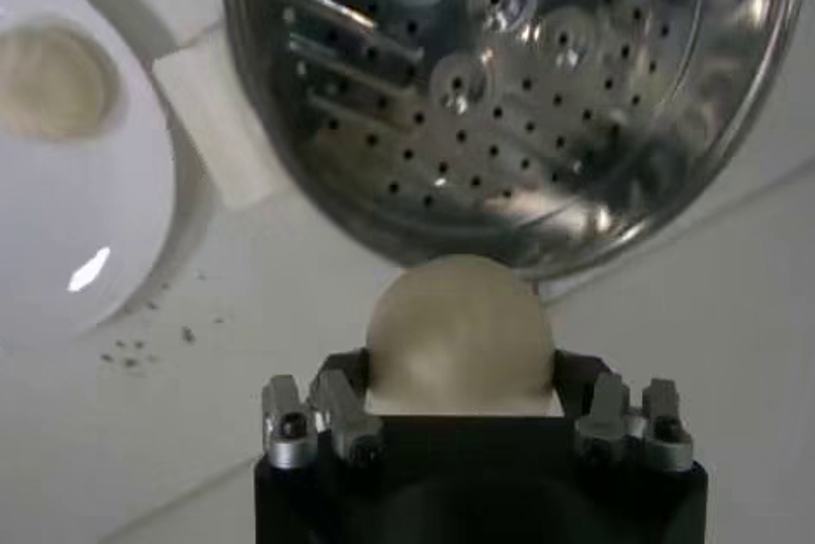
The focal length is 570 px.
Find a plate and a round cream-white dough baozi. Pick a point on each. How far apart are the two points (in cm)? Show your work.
Plate: at (31, 256), depth ~ 45.2 cm
Round cream-white dough baozi: at (38, 73), depth ~ 37.3 cm
Offset in the image plane ~ 13.7 cm
Depth offset = 45.2 - 37.3 = 7.9 cm
Distance = sqrt(offset in the image plane**2 + depth offset**2) = sqrt(13.7**2 + 7.9**2) = 15.8 cm
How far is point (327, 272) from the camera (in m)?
0.527
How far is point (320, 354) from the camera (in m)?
0.555
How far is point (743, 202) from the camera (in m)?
0.623
